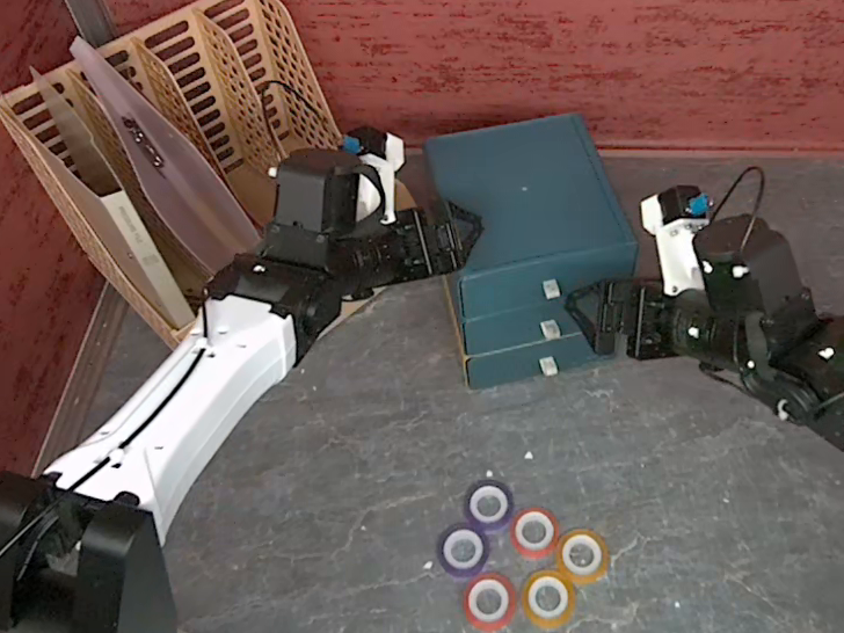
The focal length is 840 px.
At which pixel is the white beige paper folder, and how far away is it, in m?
(102, 180), 0.794 m
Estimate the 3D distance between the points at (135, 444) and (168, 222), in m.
0.410
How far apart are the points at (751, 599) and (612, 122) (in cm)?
66.8
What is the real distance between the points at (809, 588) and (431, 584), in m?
0.385
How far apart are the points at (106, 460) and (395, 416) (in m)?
0.521
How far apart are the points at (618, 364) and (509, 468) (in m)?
0.184
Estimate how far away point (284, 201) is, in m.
0.647
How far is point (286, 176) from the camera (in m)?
0.643
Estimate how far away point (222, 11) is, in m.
1.044
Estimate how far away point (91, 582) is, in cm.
42.4
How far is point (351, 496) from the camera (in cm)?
91.0
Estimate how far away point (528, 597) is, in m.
0.840
